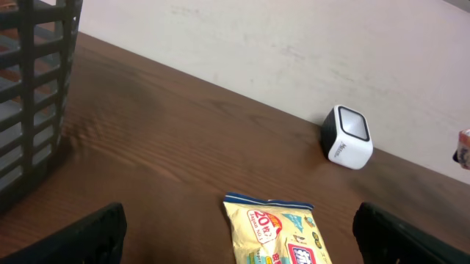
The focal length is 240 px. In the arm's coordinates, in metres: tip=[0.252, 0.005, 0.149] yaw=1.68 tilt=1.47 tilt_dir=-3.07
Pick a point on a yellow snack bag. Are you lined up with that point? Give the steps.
Yellow snack bag: at (276, 237)
Spot straight below the gripper: below the picture
Error right in the picture ≈ 0.096 m
Error up in the picture ≈ 0.091 m
Picture right, in the arm's axes = (cos(yaw), sin(yaw)) = (cos(1.68), sin(1.68)) = (-0.109, 0.994)
Picture up, in the arm's axes = (-sin(yaw), cos(yaw)) = (-0.994, -0.109)
Move = error right * picture right + error up * picture up = 0.096 * (-0.109, 0.994) + 0.091 * (-0.994, -0.109) = (-0.101, 0.086) m
Target = tip + move = (0.252, 0.005) + (-0.101, 0.086) = (0.151, 0.091) m
Distance to move = sqrt((-0.101)^2 + 0.086^2) = 0.133 m
Lined up (within 0.02 m)? 0.133 >= 0.02, so no
